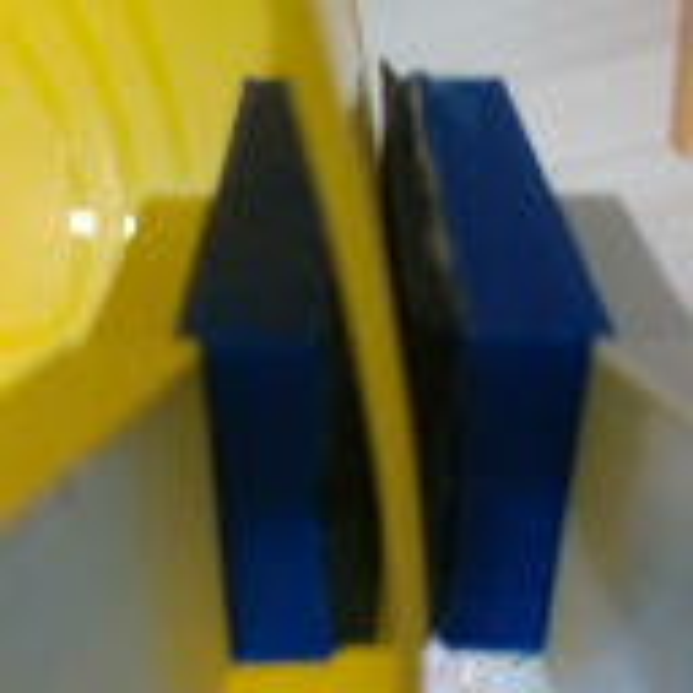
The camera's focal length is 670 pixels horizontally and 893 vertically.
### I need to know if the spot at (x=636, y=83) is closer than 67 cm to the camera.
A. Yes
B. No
A

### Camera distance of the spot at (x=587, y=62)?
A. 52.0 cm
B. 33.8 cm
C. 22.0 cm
B

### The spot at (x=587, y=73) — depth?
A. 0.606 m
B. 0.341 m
B

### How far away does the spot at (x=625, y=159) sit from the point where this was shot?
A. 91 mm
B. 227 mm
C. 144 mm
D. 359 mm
D

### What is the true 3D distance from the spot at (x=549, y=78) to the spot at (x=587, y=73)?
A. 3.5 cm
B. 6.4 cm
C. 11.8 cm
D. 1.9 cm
D

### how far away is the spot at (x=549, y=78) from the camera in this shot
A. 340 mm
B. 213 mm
A

